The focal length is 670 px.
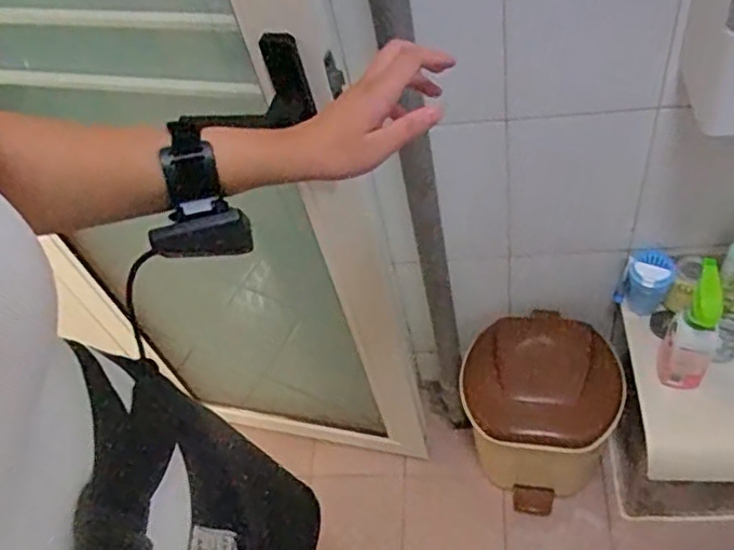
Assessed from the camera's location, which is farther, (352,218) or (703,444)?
(703,444)

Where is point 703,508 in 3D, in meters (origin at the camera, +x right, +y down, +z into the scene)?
(0.623, 0.433, 1.209)

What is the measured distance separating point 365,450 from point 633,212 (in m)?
0.719

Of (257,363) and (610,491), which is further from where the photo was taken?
(257,363)

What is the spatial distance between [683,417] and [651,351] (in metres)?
0.117

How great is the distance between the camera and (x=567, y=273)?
1.160 meters

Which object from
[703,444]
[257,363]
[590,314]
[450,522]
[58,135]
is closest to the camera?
[58,135]

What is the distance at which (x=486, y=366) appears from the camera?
3.807ft

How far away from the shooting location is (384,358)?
1.040 metres

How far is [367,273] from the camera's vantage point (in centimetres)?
95.6

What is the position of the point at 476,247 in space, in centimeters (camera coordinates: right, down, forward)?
(18.9, -4.8, 114.8)

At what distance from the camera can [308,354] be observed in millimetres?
1624

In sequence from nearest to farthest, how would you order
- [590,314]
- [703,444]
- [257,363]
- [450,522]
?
1. [703,444]
2. [590,314]
3. [450,522]
4. [257,363]

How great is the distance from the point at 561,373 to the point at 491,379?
123mm

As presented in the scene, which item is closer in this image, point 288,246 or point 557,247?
point 557,247

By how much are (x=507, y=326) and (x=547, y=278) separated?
11.4 centimetres

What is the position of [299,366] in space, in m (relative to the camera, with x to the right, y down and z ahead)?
(-0.159, 0.216, 1.603)

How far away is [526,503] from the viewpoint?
1.276 metres

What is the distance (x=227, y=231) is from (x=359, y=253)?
430 mm

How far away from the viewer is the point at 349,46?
788 mm

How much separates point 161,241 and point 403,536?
1006 millimetres

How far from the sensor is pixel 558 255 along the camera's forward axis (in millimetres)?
1149

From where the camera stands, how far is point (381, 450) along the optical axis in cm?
138.7
